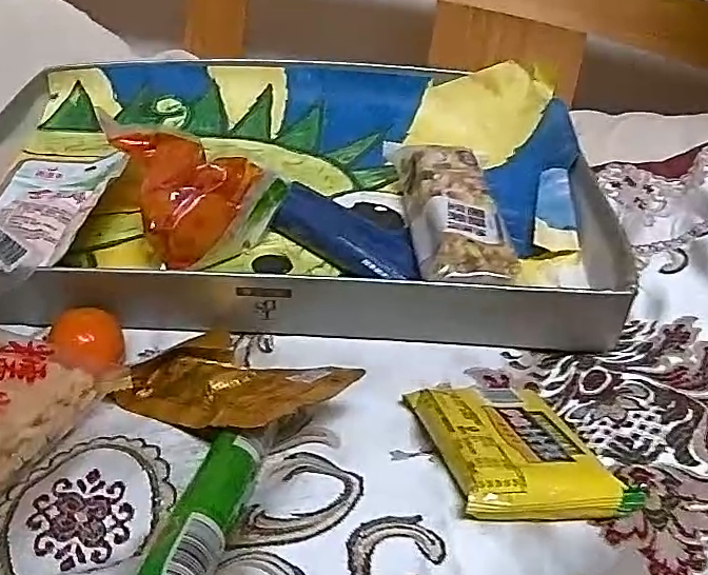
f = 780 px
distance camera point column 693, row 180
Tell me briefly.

That's 45.1 centimetres.

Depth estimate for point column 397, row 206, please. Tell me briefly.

The depth is 44.6 centimetres.

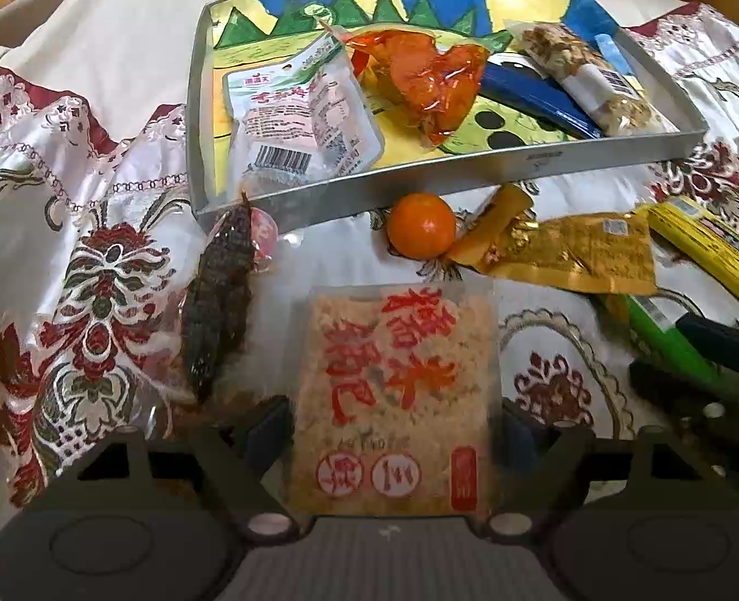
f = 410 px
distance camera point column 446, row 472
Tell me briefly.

That's 11.9 centimetres.

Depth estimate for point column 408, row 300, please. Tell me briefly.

The depth is 15.5 centimetres.

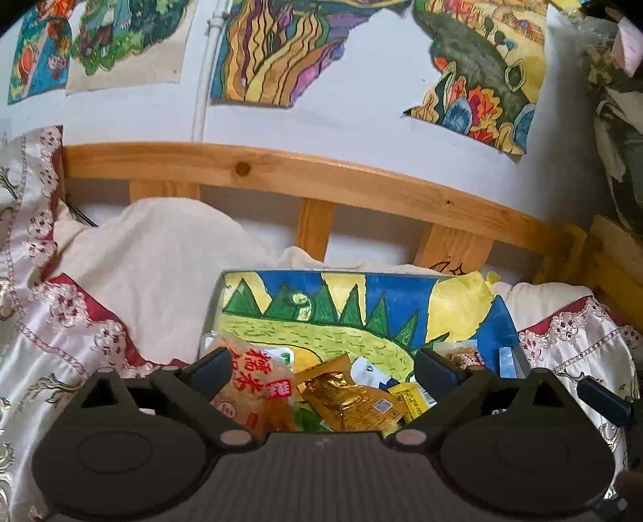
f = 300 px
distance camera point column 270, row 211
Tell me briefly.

That's 39.8 centimetres.

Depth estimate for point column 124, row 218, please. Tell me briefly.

The depth is 30.2 centimetres.

